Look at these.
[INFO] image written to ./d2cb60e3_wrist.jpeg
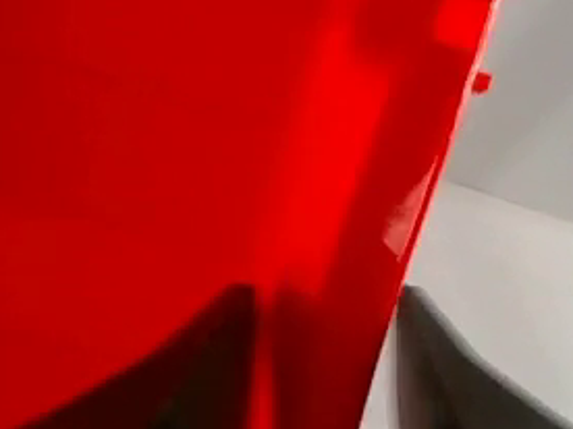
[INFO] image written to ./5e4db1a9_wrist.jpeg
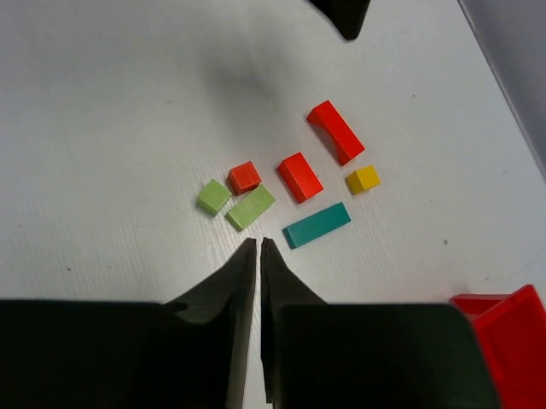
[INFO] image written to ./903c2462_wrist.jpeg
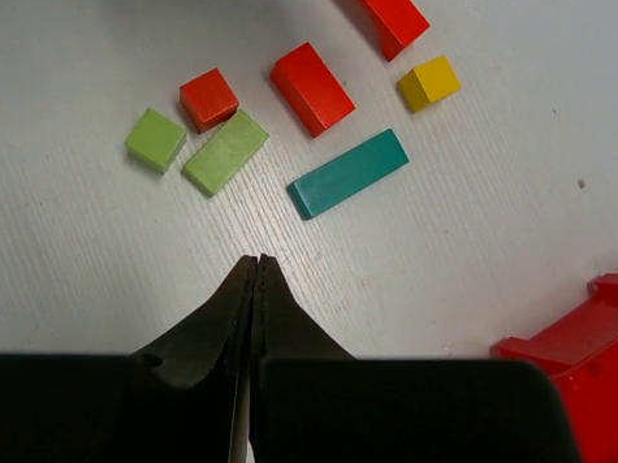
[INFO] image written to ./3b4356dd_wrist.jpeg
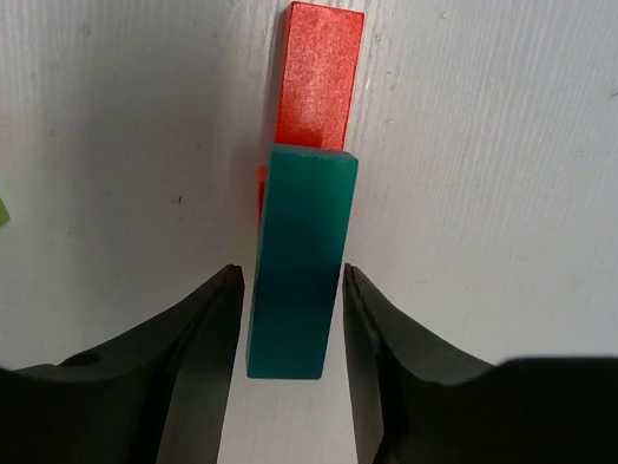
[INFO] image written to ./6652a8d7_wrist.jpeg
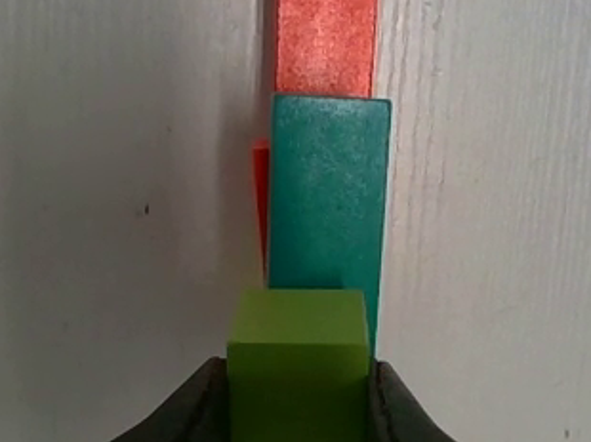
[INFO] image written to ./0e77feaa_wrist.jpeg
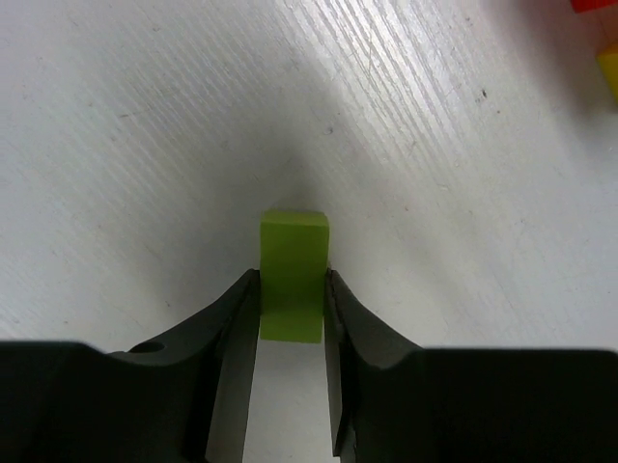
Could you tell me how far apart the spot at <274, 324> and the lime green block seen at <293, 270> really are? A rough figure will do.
25 mm.
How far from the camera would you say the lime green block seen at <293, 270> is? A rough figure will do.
138 mm.
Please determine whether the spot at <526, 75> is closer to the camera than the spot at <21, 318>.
Yes.
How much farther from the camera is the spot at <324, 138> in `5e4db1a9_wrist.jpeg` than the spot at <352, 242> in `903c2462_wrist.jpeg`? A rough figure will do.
88 mm.
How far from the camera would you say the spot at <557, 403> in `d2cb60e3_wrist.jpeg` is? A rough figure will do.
662 mm.
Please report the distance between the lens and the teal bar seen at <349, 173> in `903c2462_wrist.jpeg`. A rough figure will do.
315 mm.
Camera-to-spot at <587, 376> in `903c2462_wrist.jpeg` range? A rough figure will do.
270 mm.
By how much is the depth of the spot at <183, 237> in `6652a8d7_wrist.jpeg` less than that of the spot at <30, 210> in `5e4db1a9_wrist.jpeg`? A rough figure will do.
88 mm.
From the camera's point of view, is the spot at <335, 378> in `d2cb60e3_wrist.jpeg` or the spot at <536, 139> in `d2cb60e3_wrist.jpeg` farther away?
The spot at <536, 139> in `d2cb60e3_wrist.jpeg`.
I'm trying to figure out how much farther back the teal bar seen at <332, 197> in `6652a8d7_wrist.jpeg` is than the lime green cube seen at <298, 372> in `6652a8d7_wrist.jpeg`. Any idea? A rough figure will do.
32 mm.
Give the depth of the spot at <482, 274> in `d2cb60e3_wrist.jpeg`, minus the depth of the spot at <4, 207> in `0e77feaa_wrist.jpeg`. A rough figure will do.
559 mm.
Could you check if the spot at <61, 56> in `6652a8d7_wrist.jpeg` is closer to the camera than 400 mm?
Yes.
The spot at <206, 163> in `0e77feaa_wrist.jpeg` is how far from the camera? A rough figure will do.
136 mm.
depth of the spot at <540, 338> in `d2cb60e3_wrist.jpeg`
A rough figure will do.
686 mm.
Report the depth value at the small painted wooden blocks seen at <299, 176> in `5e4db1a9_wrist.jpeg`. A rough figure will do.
364 mm.
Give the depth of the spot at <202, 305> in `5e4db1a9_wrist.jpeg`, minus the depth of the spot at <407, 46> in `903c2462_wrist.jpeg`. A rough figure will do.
-269 mm.
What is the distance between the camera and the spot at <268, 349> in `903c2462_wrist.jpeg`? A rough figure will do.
82 mm.
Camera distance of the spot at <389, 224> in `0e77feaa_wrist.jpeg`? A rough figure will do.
145 mm.
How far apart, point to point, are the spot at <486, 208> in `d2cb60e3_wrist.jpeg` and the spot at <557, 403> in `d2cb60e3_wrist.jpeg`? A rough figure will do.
183 mm.
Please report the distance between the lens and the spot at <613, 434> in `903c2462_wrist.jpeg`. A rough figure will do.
361 mm.
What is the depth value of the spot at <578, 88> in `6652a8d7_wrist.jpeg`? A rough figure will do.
224 mm.
